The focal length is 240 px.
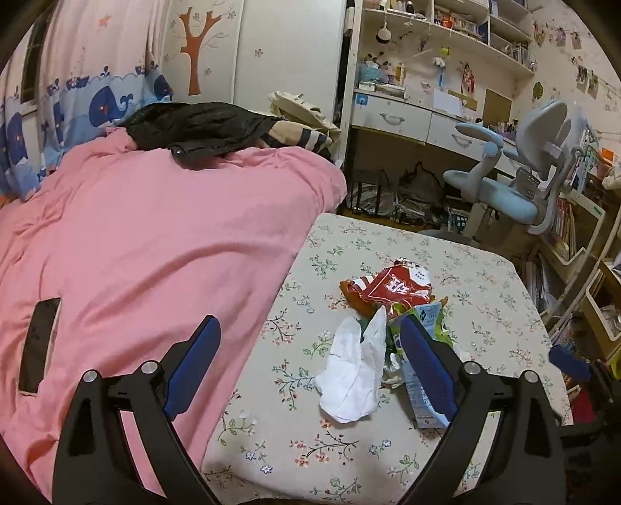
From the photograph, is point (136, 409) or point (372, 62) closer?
point (136, 409)

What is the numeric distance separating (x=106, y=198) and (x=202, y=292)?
0.376 m

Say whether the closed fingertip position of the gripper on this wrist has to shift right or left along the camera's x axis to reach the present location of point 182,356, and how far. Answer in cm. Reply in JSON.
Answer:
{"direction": "left", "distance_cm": 4.8}

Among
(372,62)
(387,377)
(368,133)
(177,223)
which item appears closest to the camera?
(387,377)

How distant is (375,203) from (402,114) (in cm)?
61.2

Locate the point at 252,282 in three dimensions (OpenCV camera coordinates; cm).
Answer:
(-7.1, 3.8, 29.9)

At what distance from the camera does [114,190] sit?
383 millimetres

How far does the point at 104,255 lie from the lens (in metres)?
0.232

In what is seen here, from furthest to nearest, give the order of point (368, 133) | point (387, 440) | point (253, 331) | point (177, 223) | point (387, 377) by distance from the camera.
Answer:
point (368, 133), point (177, 223), point (253, 331), point (387, 377), point (387, 440)

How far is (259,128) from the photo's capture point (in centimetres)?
68.6

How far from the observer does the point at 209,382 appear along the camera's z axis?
18.5 cm

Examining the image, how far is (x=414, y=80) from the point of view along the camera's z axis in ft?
4.003

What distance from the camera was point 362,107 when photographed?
1.026 m

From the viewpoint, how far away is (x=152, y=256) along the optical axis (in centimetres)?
23.5

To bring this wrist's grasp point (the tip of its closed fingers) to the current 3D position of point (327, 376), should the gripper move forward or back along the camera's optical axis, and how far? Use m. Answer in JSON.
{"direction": "forward", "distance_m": 0.088}

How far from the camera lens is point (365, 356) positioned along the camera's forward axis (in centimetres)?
22.3

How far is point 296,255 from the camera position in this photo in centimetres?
39.3

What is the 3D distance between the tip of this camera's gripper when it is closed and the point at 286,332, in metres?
0.143

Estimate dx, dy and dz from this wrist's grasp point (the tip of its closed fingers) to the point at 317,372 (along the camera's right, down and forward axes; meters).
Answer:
(0.009, 0.087, 0.092)

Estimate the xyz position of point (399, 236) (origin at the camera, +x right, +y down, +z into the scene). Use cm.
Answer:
(18.9, -3.5, 47.7)

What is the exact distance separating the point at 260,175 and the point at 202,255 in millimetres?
345

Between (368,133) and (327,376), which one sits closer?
(327,376)

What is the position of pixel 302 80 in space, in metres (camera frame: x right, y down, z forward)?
(-0.029, -0.860, 0.973)

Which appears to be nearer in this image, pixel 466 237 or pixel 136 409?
pixel 136 409

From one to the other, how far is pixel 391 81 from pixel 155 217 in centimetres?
155.1

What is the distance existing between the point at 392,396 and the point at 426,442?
0.065 meters

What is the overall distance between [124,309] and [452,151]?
141.0cm
